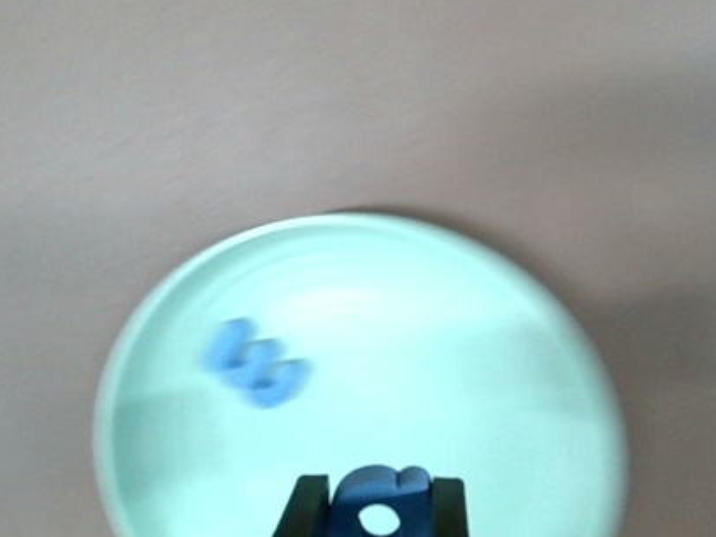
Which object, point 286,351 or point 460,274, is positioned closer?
point 460,274

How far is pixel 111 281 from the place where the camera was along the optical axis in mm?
293

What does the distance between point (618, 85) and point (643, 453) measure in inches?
5.77

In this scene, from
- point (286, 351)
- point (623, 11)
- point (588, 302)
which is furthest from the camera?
point (286, 351)

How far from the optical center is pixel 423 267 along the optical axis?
25.8cm

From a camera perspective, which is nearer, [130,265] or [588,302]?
[588,302]

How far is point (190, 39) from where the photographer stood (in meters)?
0.268

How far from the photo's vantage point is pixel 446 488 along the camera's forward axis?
5.93 inches

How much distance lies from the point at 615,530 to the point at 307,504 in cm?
18.6

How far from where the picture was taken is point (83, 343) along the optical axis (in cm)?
30.1

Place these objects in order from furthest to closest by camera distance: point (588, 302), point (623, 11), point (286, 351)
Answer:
point (286, 351) > point (588, 302) > point (623, 11)

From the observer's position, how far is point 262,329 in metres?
0.281

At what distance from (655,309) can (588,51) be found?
101 millimetres

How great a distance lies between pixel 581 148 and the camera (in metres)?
0.249

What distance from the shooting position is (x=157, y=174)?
0.920 feet

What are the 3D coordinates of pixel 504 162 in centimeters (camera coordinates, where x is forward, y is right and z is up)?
(25.5, 5.6, 4.0)

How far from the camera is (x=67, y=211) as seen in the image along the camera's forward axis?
290 millimetres

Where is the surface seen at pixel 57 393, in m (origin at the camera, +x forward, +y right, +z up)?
(0.308, -0.131, -0.055)

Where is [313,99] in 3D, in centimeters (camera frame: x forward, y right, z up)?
(26.3, -1.7, 6.5)

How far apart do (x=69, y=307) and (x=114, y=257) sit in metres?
0.032

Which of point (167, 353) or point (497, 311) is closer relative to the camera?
point (497, 311)

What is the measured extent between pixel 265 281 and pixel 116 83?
3.82 inches

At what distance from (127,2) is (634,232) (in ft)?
0.698
